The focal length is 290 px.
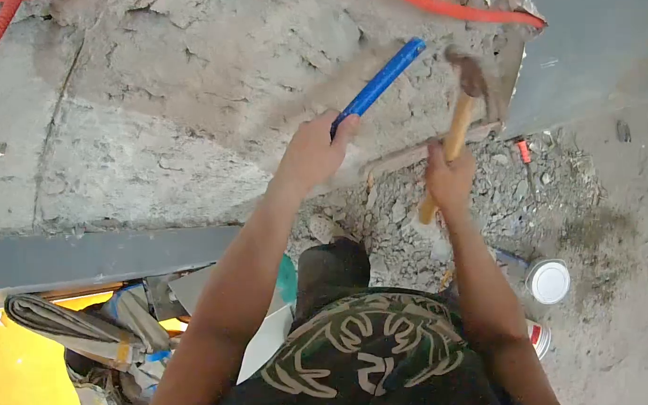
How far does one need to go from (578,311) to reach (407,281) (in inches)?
36.35

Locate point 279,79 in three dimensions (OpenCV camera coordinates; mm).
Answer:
(-87, -226, 498)

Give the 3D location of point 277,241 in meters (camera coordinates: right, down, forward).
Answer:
(-0.058, 0.047, 0.351)

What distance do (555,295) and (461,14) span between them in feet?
3.514

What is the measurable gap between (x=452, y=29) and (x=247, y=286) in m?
0.482

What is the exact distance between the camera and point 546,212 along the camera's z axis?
3.360 feet

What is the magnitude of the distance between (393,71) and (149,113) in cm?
43.7

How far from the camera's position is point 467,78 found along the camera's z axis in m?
0.310

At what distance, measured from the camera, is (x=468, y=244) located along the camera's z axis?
0.379 m

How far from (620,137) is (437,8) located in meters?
1.316

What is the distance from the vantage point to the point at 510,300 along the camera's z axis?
1.115 feet

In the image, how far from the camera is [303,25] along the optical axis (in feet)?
1.178

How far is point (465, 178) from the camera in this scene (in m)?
0.387

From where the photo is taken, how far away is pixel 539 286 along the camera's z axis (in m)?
0.875

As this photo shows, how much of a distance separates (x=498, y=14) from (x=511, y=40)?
15.3 centimetres

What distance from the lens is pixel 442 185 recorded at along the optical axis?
0.402m

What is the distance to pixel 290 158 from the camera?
381 mm

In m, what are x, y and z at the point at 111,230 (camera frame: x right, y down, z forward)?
(-0.865, 0.095, 0.934)
